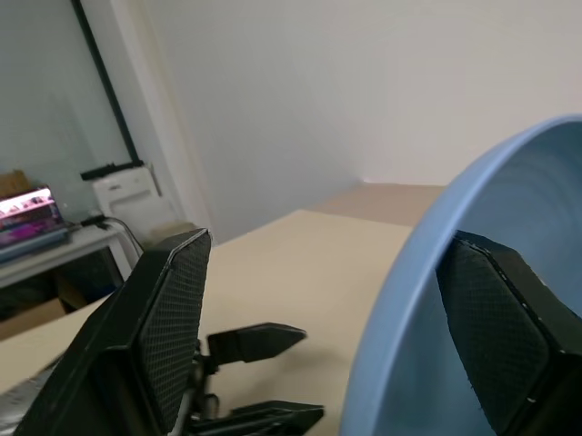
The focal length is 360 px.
- the point at (485, 286) depth: 0.072 m
- less depth (the point at (311, 422) vs the point at (282, 342)): the point at (311, 422)
- the point at (311, 422) / the blue plate at pixel (406, 282) distance: 0.157 m
- range the point at (493, 419) to the point at (511, 268): 0.030 m
- distance from camera to the blue plate at pixel (406, 282): 0.079 m
- the point at (469, 355) camera distance: 0.078 m
- the point at (456, 285) depth: 0.082 m
